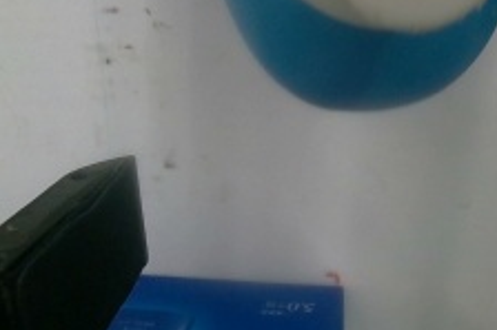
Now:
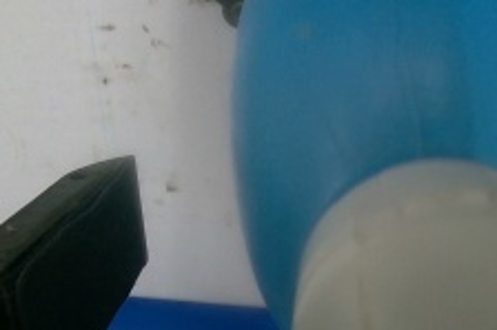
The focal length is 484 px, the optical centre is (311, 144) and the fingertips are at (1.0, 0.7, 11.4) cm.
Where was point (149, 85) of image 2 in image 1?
[150, 65]
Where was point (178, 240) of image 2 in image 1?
[176, 216]
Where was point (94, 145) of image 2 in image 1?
[95, 123]
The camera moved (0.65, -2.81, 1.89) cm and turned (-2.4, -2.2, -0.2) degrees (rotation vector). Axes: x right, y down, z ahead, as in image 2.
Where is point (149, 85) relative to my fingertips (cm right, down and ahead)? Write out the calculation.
In image 1: (150, 65)
Lens distortion: small
Without the rotation = (150, 65) rotated by (2.4, 2.2, 0.2) degrees = (170, 45)
Parallax in y = 45 - 85 = -40 px
Pixels from centre = 45 - 144 = -99 px
Depth = (focal length × move down - pixels from centre × move ahead) / parallax = (484 × (-2.81) - (-99) × 1.89) / (-40) = (-1360.04 - (-187.11)) / (-40) = -1172.93 / (-40) = 29.3 cm
Right of the camera = (x - centre x) × depth / focal length = (149 - 311) × 29.3 / 484 = -9.8 cm
Down from the camera = (y - centre y) × depth / focal length = (85 - 144) × 29.3 / 484 = -3.6 cm
Offset = (right, down, depth) - fingertips = (-9.8, -3.6, 29.3) - (1.0, 0.7, 11.4) = (-10.8, -4.3, 17.9) cm
If I closed now, would that point be between the fingertips? no
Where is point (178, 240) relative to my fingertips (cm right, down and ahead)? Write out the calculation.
In image 1: (176, 216)
Lens distortion: small
Without the rotation = (176, 216) rotated by (2.4, 2.2, 0.2) degrees = (196, 194)
Parallax in y = 194 - 240 = -46 px
Pixels from centre = 194 - 144 = 50 px
Depth = (focal length × move down - pixels from centre × move ahead) / parallax = (484 × (-2.81) - 50 × 1.89) / (-46) = (-1360.04 - 94.5) / (-46) = -1454.54 / (-46) = 31.6 cm
Right of the camera = (x - centre x) × depth / focal length = (178 - 311) × 31.6 / 484 = -8.7 cm
Down from the camera = (y - centre y) × depth / focal length = (240 - 144) × 31.6 / 484 = 6.3 cm
Offset = (right, down, depth) - fingertips = (-8.7, 6.3, 31.6) - (1.0, 0.7, 11.4) = (-9.7, 5.6, 20.2) cm
If I closed now, would that point be between the fingertips? no
